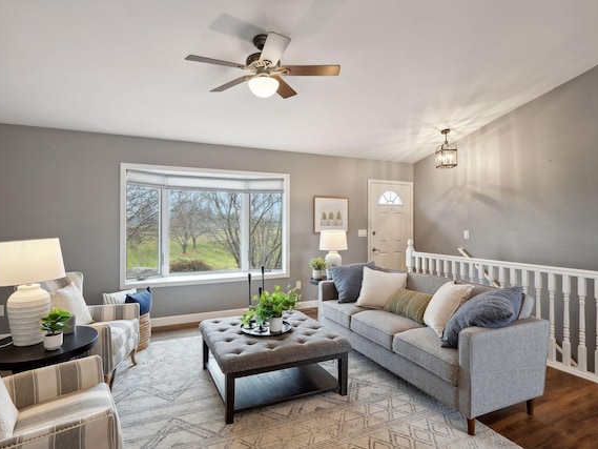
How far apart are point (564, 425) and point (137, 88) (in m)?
4.40

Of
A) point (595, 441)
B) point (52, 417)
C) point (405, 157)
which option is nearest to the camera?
point (52, 417)

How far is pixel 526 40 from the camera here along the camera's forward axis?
123 inches

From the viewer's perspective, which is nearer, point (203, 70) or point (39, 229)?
point (203, 70)

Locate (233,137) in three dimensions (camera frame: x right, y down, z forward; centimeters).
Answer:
(-88, -117, 436)

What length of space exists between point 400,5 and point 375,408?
3.02 metres

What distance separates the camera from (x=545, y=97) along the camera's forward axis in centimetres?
412

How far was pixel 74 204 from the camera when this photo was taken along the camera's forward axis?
3.79 meters

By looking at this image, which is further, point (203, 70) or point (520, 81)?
point (520, 81)

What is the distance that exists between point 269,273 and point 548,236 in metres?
3.68

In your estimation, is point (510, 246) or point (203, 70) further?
point (510, 246)

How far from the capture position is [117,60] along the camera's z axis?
2712 millimetres

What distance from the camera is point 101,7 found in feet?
7.23

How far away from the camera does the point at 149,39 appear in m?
2.52

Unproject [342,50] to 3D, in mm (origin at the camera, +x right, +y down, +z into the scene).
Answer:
(377, -1530, 2887)

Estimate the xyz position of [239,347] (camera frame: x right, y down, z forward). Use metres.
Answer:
(-0.44, 0.89, 2.35)

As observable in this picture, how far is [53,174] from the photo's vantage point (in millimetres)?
3711

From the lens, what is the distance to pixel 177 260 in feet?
15.3

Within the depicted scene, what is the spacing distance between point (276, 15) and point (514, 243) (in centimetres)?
414

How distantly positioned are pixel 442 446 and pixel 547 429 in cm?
79

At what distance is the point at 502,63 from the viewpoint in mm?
3415

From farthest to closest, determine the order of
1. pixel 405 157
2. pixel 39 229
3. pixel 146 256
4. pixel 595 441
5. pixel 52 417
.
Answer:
1. pixel 405 157
2. pixel 146 256
3. pixel 39 229
4. pixel 595 441
5. pixel 52 417

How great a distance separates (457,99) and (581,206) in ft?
6.13
